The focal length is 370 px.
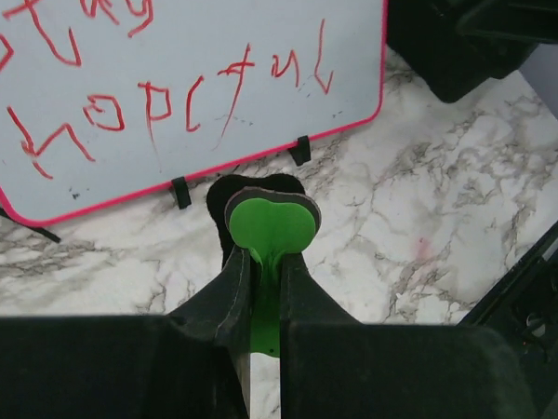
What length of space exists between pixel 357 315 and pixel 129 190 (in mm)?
275

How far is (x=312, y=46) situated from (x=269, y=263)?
319mm

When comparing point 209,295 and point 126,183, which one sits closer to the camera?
point 209,295

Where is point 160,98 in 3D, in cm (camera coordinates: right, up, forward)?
(-10.7, 10.1, 33.1)

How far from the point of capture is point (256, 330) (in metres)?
0.133

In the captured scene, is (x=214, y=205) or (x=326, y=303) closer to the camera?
(x=326, y=303)

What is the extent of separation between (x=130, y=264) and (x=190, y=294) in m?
0.064

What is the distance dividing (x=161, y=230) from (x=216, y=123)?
0.401ft

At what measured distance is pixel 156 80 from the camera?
323 mm

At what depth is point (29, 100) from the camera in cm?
28.4

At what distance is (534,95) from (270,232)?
2.384 ft

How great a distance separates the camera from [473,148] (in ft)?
1.806

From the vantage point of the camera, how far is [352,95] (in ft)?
1.432

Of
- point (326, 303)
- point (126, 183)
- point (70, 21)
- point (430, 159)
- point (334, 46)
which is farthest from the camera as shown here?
point (430, 159)

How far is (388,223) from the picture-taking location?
459 mm

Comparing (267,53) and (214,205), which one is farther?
(267,53)

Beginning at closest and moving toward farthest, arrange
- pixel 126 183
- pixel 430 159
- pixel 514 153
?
pixel 126 183 < pixel 430 159 < pixel 514 153

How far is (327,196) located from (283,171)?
0.206 feet

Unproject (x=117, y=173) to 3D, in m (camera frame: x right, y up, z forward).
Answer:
(-0.150, 0.033, 0.341)

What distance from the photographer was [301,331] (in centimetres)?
4.0

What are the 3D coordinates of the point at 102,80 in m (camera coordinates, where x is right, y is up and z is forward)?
(-0.146, 0.107, 0.303)

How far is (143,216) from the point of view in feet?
1.228

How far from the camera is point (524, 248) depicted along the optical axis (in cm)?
51.5
